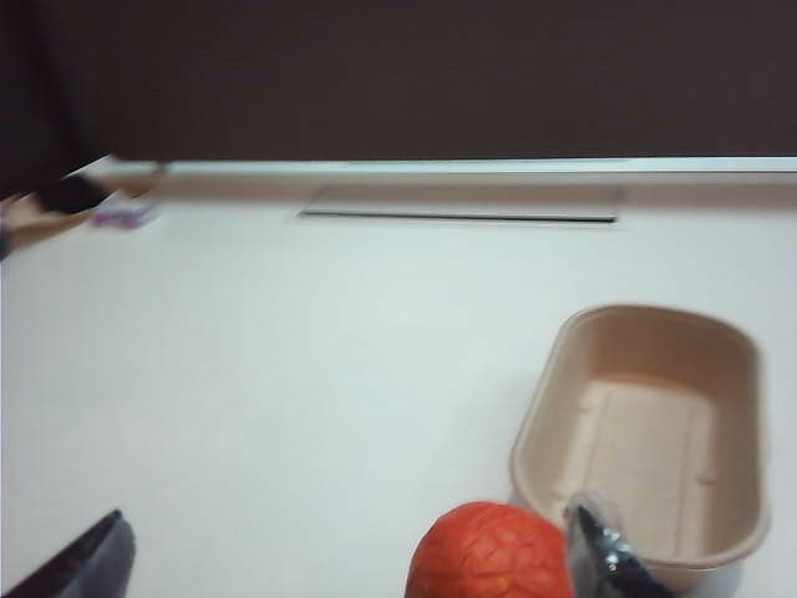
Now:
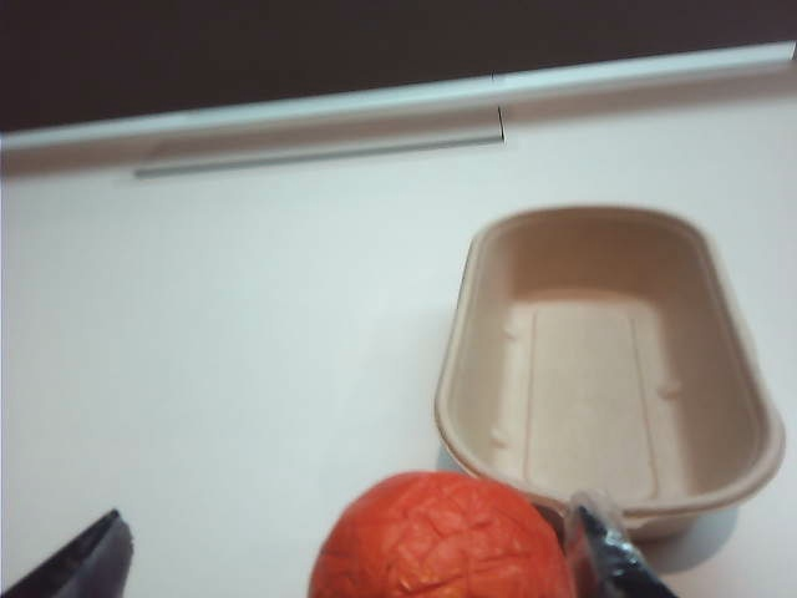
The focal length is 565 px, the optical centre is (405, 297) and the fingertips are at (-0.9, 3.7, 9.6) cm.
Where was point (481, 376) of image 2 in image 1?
[551, 439]
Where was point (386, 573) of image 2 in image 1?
[463, 561]
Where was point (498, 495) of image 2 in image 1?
[543, 527]
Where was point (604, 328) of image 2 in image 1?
[665, 415]
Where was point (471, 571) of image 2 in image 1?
[517, 570]
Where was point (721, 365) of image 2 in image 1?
[744, 464]
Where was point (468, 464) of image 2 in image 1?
[530, 506]
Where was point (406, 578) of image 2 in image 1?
[475, 566]
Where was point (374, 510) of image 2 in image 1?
[458, 521]
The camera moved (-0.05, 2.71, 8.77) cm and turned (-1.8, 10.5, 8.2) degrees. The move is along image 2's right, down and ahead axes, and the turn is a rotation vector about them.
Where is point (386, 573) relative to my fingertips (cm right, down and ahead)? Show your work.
Same point in image 1: (463, 561)
Lens distortion: small
Corrected for the turn = (463, 561) rotated by (1.8, -10.5, -8.2) degrees = (394, 534)
Shift in y = 534 - 573 = -39 px
Pixels from centre = 534 - 297 = 237 px
Depth = (focal length × move down - pixels from centre × move ahead) / shift = (565 × 2.71 - 237 × 8.77) / (-39) = (1531.15 - 2078.49) / (-39) = -547.34 / (-39) = 14.0 cm
Right of the camera = (x - centre x) × depth / focal length = (386 - 405) × 14.0 / 565 = -0.5 cm
Down from the camera = (y - centre y) × depth / focal length = (573 - 297) × 14.0 / 565 = 6.8 cm
From the fingertips = (right, down, depth) - fingertips = (-0.5, 6.8, 14.0) - (-0.9, 3.7, 9.6) = (0.4, 3.1, 4.4) cm
Would closing now pinch that exact spot? no
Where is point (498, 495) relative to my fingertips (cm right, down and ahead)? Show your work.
Same point in image 1: (543, 527)
Lens distortion: small, but the parallax is too slight for a reliable depth
Depth by eye ≈ 15.5 cm
Right of the camera = (x - centre x) × depth / focal length = (498 - 405) × 15.5 / 565 = 2.6 cm
Down from the camera = (y - centre y) × depth / focal length = (495 - 297) × 15.5 / 565 = 5.4 cm
From the fingertips = (right, down, depth) - fingertips = (2.6, 5.4, 15.5) - (-0.9, 3.7, 9.6) = (3.5, 1.7, 5.9) cm
Would closing now pinch that exact spot? no
